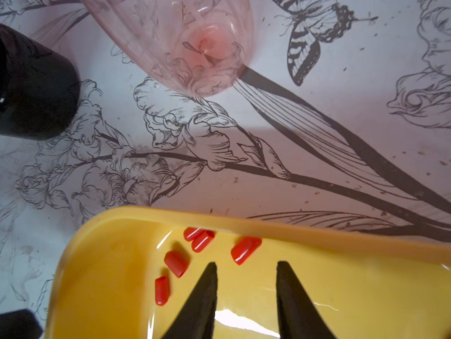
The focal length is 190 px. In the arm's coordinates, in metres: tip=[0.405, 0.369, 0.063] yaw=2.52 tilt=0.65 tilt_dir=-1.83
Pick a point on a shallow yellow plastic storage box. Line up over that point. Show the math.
Shallow yellow plastic storage box: pixel (384, 288)
Where the gripper would land: (264, 248)
Error right in the image ≈ 0.074 m
Error up in the image ≈ -0.016 m
Image right, in the arm's axes = (cos(yaw), sin(yaw)) = (cos(2.52), sin(2.52)) = (-0.813, 0.582)
Image up, in the arm's axes = (-sin(yaw), cos(yaw)) = (-0.582, -0.813)
Move = error right × image right + error up × image up = 0.074 × (-0.813, 0.582) + (-0.016) × (-0.582, -0.813) = (-0.051, 0.056) m
Target = tip + move = (0.405, 0.369) + (-0.051, 0.056) = (0.354, 0.425) m
Length of the move = √((-0.051)² + 0.056²) = 0.076 m
Lined up before the move (within 0.02 m)? 0.076 ≥ 0.02, so no
